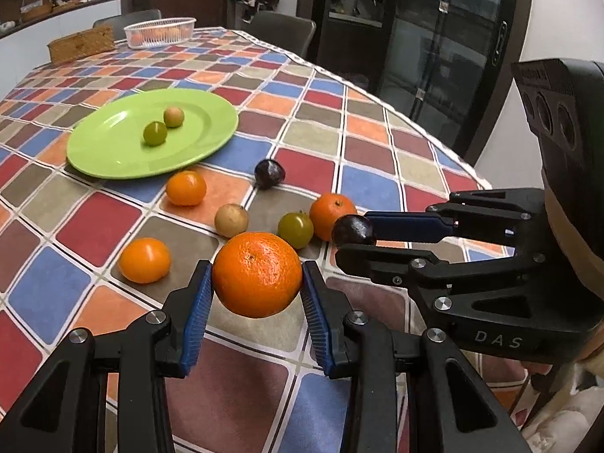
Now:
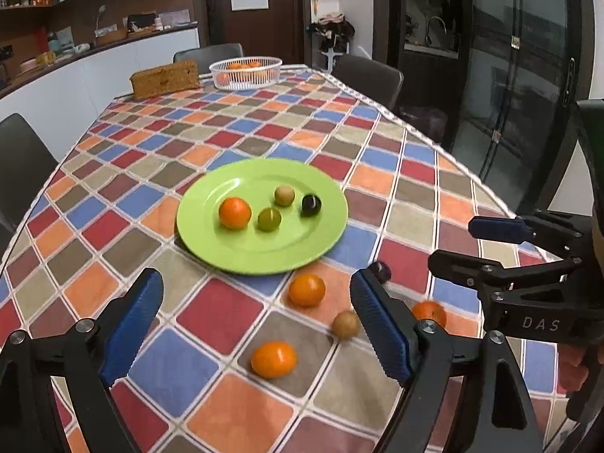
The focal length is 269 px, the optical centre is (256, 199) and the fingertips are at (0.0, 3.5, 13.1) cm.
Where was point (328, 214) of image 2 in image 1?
[215, 126]
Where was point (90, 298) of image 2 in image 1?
out of view
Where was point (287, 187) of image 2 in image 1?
[175, 107]
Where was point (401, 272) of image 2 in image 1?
[298, 173]
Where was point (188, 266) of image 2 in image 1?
[73, 186]
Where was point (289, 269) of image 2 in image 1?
[167, 171]
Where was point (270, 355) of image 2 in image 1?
[139, 254]
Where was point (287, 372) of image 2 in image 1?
[161, 277]
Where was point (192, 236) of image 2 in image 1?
[77, 156]
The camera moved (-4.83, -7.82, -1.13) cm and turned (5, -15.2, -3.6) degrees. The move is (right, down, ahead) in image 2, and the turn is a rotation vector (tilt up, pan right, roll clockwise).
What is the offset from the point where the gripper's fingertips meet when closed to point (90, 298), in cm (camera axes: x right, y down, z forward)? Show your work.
Match in image 1: out of view, so can't triangulate
Depth ≈ 26.0 cm
Right of the camera ≈ -19.9 cm
Down from the camera ≈ 11.8 cm
Offset = (right, down, depth) − fingertips = (-19.9, 11.8, 26.0) − (0.0, 3.5, 13.1) = (-19.9, 8.3, 12.9) cm
Would closing now pinch that exact spot? no
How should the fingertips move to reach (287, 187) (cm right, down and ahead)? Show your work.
Match in image 1: (175, 107)
Lens distortion: too large to triangulate
Depth ≈ 35.8 cm
Right of the camera = (x − centre x) × depth / focal length = (287 − 256) × 35.8 / 269 = 4.1 cm
Down from the camera = (y − centre y) × depth / focal length = (187 − 199) × 35.8 / 269 = -1.6 cm
Offset = (right, down, depth) − fingertips = (4.1, -1.6, 35.8) − (0.0, 3.5, 13.1) = (4.1, -5.1, 22.7) cm
Would closing now pinch that exact spot? no
